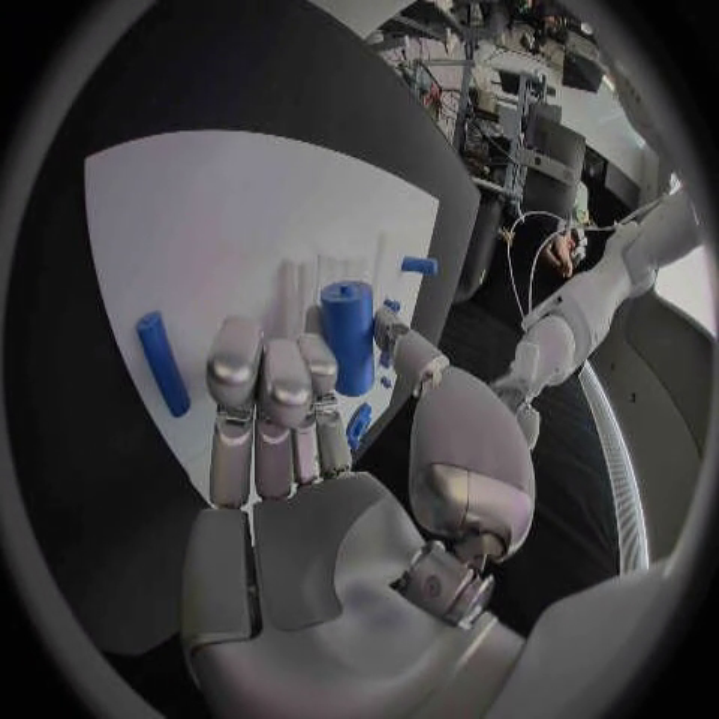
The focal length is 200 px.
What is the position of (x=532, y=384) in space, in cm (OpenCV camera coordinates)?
(26.5, 3.2, 23.4)

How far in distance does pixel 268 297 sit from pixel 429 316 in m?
0.442

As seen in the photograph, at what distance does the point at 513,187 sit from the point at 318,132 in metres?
1.316

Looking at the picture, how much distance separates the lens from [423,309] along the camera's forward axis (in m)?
0.432

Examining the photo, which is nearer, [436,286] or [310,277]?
[310,277]

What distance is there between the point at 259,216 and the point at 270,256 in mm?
25

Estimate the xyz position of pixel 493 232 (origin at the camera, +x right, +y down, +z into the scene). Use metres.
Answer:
(0.992, -0.723, 1.150)

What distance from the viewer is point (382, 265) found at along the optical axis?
23.4cm

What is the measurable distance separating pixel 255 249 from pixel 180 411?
0.096 m

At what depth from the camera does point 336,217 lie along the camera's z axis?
157mm

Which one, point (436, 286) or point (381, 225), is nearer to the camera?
point (381, 225)

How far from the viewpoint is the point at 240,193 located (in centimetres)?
9.4

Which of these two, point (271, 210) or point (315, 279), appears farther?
point (315, 279)

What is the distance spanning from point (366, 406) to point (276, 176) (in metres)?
0.312

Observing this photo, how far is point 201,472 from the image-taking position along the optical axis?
0.141 metres

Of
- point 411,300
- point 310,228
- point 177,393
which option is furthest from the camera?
point 411,300

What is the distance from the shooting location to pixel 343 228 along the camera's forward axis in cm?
16.8

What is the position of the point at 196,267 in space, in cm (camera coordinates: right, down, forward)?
(-9.3, -4.3, 9.2)

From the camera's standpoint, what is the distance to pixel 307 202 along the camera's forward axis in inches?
5.18

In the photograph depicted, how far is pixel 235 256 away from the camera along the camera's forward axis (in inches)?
4.29

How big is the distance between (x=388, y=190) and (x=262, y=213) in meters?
0.144

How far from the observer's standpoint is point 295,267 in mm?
148

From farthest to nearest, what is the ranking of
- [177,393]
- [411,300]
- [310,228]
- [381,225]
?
[411,300], [381,225], [310,228], [177,393]
